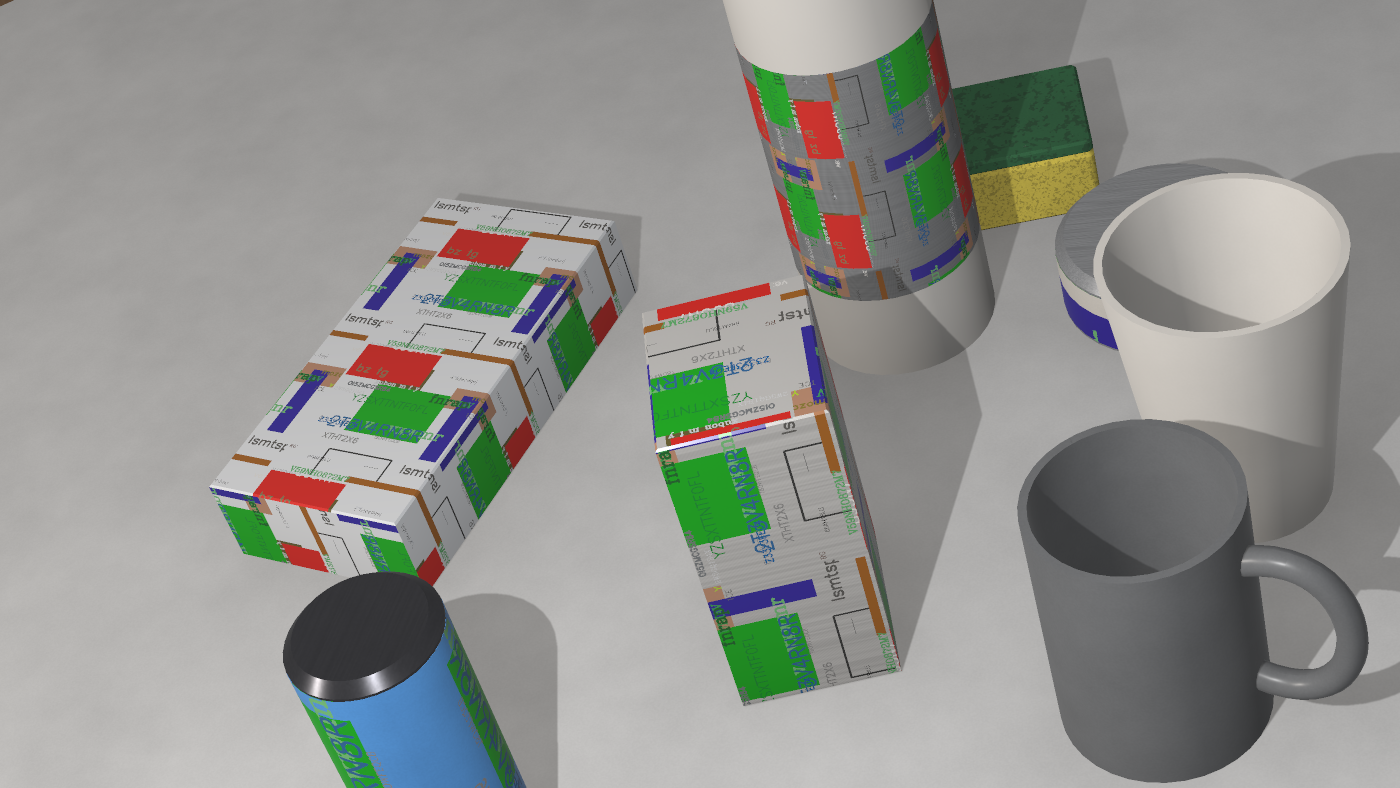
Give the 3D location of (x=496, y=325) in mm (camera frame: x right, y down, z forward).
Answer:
(-83, -28, 1023)

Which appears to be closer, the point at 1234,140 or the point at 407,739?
the point at 407,739

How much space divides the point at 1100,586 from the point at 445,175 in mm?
509

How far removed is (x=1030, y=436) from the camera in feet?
3.15

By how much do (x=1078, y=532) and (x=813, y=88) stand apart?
195 millimetres

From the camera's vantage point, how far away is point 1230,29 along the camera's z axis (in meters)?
1.12

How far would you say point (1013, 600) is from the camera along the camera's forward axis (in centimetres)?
90.1

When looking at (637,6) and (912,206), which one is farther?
(637,6)

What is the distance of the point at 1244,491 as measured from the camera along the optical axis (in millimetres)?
778

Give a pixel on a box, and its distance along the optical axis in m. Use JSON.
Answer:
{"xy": [427, 392], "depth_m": 1.002}

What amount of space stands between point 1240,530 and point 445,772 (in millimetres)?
260

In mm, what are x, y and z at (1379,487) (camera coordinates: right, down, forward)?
(245, 34, 899)

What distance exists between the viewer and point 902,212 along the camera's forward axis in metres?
0.95

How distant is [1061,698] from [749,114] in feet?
1.35

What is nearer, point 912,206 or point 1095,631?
point 1095,631

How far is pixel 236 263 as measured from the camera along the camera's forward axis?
1.17 m

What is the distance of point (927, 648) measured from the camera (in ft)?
2.93

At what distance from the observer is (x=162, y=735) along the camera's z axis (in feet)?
3.13
